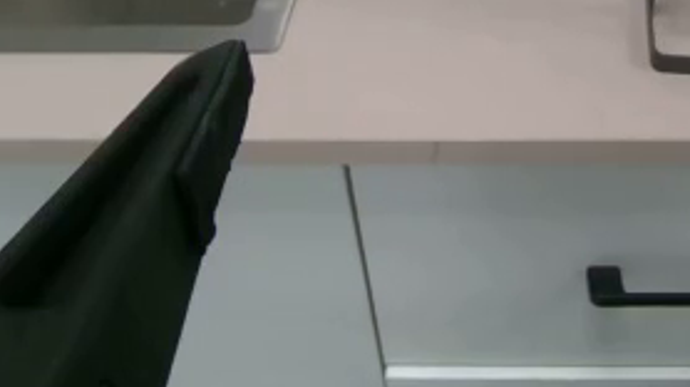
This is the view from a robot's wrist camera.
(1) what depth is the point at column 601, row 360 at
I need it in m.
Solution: 0.548 m
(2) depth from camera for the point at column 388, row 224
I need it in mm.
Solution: 469 mm
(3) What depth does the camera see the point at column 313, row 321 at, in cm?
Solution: 54.9 cm
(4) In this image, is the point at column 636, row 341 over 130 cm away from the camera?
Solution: No
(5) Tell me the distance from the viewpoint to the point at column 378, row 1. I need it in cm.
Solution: 48.2 cm
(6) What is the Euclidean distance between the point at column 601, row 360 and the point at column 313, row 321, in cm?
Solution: 19.6 cm
